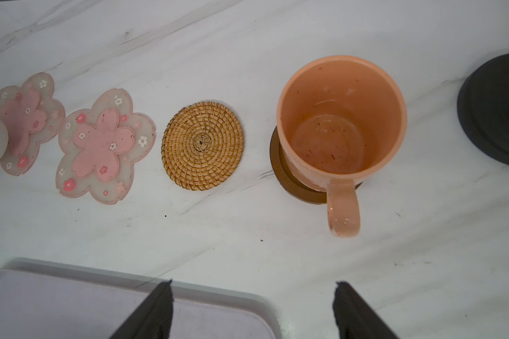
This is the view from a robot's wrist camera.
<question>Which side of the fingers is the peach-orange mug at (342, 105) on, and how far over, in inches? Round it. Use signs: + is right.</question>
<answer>3</answer>
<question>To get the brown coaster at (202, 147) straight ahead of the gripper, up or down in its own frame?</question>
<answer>down</answer>
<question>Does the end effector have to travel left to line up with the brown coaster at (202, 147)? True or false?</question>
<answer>True</answer>
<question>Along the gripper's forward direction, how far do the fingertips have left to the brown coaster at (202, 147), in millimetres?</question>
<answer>209</answer>
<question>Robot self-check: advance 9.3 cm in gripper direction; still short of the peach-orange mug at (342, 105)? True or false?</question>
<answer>True</answer>
